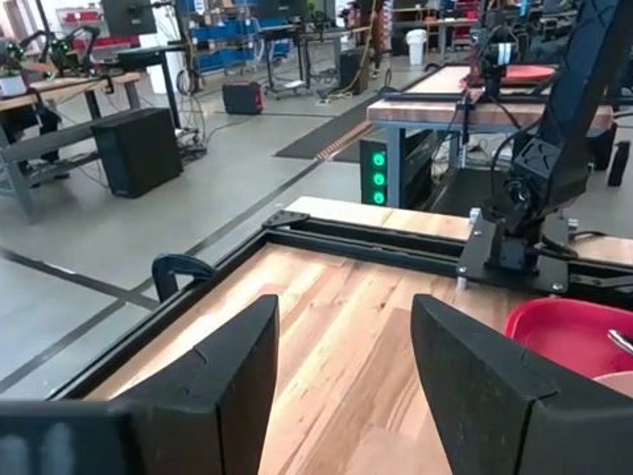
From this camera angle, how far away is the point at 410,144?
191.9 centimetres

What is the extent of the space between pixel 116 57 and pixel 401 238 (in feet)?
12.230

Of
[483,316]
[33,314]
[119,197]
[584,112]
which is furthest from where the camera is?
[119,197]

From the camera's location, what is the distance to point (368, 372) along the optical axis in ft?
1.446

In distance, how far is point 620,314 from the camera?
0.448 m

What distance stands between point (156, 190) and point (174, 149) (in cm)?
37.3

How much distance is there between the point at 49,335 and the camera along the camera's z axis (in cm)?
190.0

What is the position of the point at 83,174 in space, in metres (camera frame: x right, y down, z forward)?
(-2.104, -0.565, 3.819)

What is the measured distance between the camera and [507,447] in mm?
65

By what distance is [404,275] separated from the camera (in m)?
0.590

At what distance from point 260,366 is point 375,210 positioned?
2.318ft

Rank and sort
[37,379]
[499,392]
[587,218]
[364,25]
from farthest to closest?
[364,25]
[587,218]
[37,379]
[499,392]

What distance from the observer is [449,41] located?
17.427 ft

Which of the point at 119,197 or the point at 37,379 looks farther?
the point at 119,197

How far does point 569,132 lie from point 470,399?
0.446 metres

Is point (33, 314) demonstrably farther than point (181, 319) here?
Yes

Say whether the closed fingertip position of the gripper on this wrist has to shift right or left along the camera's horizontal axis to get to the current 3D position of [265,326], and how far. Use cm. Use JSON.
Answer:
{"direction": "left", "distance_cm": 1.9}

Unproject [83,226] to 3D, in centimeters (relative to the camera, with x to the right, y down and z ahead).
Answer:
(-160.5, -7.7, 291.2)

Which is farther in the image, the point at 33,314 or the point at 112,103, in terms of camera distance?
the point at 112,103

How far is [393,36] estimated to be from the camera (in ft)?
17.510

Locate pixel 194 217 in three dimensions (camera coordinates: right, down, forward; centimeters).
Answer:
(-82.6, -13.8, 288.5)

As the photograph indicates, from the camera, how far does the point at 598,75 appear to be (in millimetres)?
404

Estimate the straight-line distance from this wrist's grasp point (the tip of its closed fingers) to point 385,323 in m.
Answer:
0.411

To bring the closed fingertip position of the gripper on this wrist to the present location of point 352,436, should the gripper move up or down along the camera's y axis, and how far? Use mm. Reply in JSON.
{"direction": "down", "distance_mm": 156}

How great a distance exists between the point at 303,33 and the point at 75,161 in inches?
125.71

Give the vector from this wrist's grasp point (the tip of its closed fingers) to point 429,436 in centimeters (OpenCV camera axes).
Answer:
(8.9, 15.3, 26.1)

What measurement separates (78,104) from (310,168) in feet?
7.012
